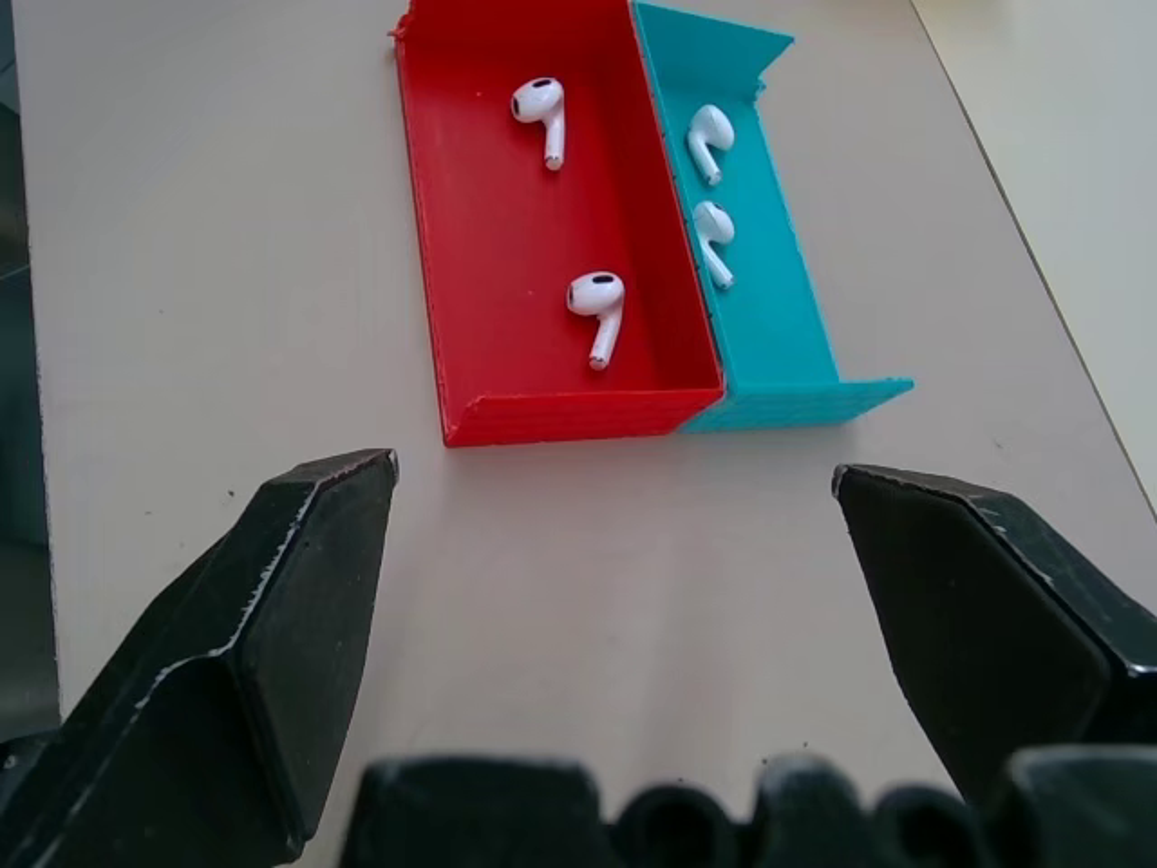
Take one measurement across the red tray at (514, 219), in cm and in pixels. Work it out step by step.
Physical size ~ 7.9 cm
Edge pixels: (419, 231), (676, 200)
Apparent size = sqrt((676 - 419)**2 + (231 - 200)**2) = 259 px
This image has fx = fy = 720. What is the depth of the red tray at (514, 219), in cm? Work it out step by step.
Distance = focal length * physical size / apparent size = 720 * 7.9 / 259 = 22.0 cm
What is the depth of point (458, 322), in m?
0.21
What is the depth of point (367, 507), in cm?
9.1
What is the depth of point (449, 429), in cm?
19.3
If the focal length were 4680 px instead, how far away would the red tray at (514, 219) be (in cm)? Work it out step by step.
Distance = focal length * physical size / apparent size = 4680 * 7.9 / 259 = 142.7 cm
